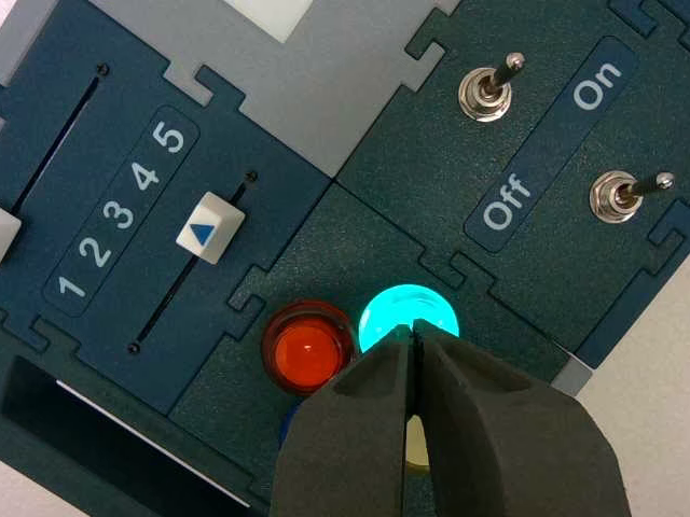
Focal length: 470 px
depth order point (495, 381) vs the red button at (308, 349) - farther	red button at (308, 349)
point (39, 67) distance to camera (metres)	0.153
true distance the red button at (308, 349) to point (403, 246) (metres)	0.046
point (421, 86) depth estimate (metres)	0.147
